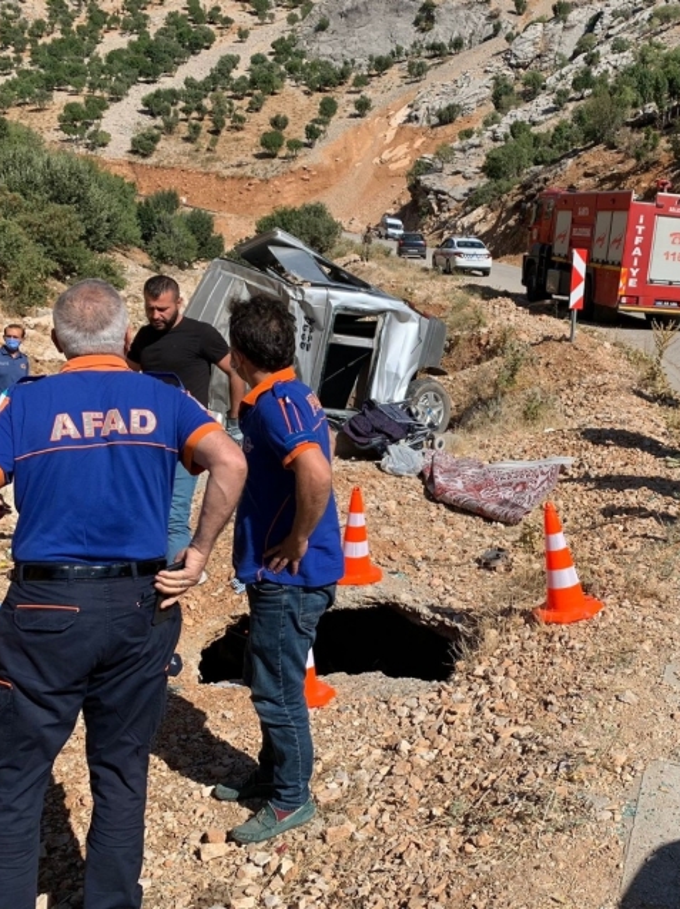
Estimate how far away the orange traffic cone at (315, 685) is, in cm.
475.4
